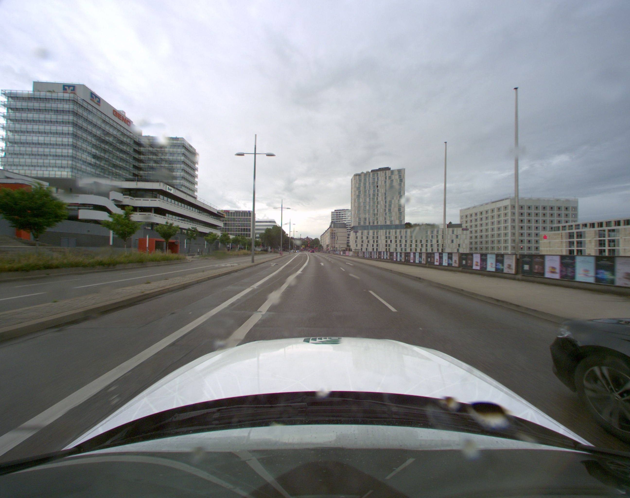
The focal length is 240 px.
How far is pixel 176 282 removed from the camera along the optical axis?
10.7m

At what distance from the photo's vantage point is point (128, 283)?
12064 mm

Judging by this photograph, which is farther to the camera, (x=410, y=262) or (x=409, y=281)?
(x=410, y=262)

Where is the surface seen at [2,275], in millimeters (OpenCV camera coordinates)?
(-17936, 1567, 13324)

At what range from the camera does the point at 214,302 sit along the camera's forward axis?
23.7ft

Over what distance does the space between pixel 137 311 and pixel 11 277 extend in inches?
598

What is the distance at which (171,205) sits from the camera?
63.7m

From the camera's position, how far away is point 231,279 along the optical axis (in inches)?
516

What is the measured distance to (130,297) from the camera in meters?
7.46

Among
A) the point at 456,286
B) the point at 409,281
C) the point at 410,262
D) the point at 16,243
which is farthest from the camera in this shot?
the point at 16,243

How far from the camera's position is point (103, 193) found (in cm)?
4986

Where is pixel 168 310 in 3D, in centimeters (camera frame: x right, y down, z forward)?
(-410, 168, 640)

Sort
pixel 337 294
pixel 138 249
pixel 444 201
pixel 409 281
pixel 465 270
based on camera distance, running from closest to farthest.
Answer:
1. pixel 337 294
2. pixel 409 281
3. pixel 465 270
4. pixel 444 201
5. pixel 138 249

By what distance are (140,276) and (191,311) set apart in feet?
42.9

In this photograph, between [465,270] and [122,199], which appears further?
[122,199]

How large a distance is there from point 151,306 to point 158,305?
179mm

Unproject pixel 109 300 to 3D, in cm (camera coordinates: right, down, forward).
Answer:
(-614, 153, 691)

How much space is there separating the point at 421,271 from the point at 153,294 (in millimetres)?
14541

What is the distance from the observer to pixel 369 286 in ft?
33.7

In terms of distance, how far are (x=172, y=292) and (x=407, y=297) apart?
8.78m

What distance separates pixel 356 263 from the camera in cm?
2856

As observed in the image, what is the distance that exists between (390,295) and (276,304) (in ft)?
12.9

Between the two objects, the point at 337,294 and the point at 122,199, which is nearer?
the point at 337,294
